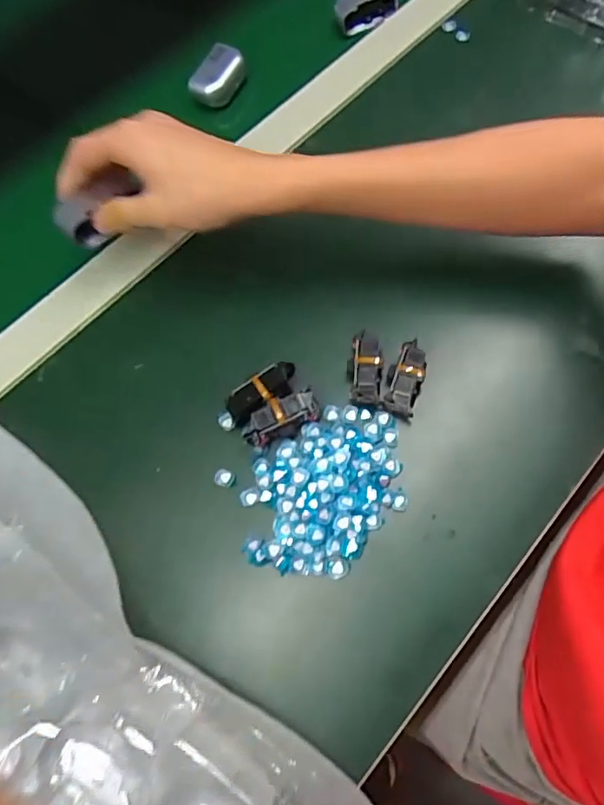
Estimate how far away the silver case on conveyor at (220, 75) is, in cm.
46.6
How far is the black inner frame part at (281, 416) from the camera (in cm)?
34.9
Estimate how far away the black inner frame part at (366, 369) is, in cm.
36.5
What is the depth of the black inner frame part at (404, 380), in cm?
36.2
